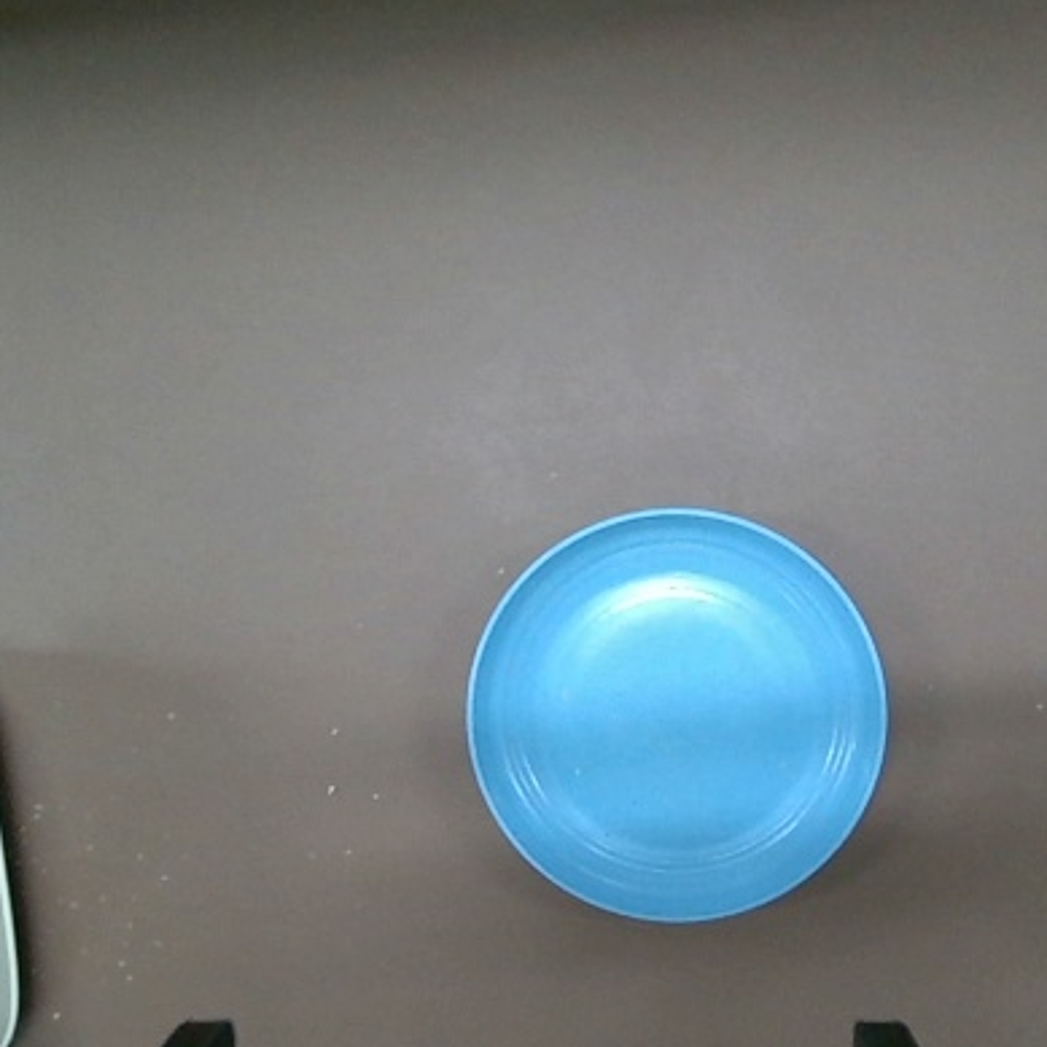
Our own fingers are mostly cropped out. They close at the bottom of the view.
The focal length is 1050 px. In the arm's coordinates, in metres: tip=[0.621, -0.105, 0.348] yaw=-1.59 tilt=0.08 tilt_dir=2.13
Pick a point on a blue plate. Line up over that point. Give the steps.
Blue plate: pixel (674, 690)
Going straight down, the gripper lands at: (640, 680)
Gap right in the picture ≈ 0.017 m
Gap up in the picture ≈ -0.005 m
Picture right, in the arm's axes = (cos(yaw), sin(yaw)) = (cos(-1.59), sin(-1.59)) = (-0.019, -1.000)
Picture up, in the arm's axes = (-sin(yaw), cos(yaw)) = (1.000, -0.019)
Move = gap right × picture right + gap up × picture up = 0.017 × (-0.019, -1.000) + (-0.005) × (1.000, -0.019) = (-0.005, -0.017) m
New position = tip + move = (0.621, -0.105) + (-0.005, -0.017) = (0.616, -0.122) m
Distance to move = √((-0.005)² + (-0.017)²) = 0.018 m
Lined up before moving (within 0.02 m)? 0.018 < 0.02, so yes
